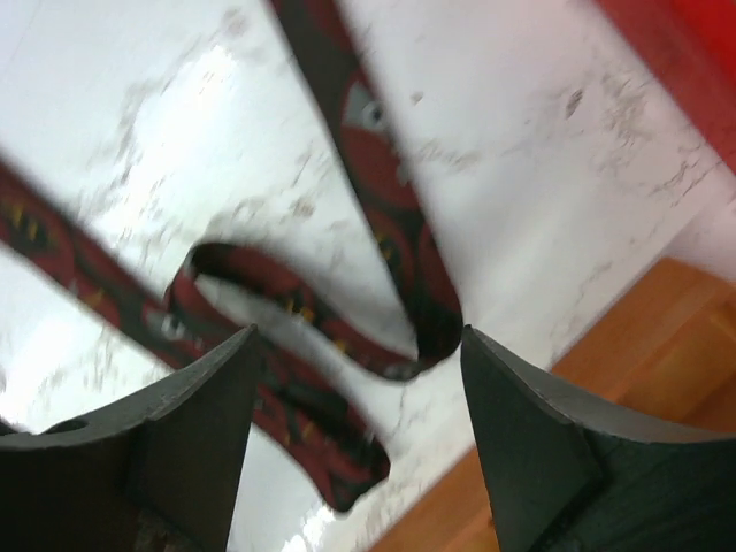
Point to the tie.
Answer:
[374, 173]

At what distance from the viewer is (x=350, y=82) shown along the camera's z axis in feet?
0.73

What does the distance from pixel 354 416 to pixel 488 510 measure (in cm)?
8.9

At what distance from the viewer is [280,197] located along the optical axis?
0.800ft

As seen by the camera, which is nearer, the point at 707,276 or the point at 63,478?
the point at 63,478

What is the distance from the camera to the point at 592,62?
22.3cm

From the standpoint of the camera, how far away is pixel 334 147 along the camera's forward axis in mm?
236

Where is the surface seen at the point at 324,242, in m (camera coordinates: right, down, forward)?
(-0.023, -0.019, 0.250)

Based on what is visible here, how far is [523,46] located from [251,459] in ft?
0.94

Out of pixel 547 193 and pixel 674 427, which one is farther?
pixel 547 193

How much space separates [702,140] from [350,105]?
18.5 centimetres

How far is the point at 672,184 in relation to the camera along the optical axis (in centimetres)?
24.0

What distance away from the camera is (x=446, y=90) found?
8.97 inches

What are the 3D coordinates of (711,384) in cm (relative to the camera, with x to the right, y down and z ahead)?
(20.8, 6.5, 26.9)

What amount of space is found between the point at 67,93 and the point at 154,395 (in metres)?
0.21

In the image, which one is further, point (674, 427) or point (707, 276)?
point (707, 276)

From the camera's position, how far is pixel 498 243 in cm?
24.9

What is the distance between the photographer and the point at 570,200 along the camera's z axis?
0.796 ft
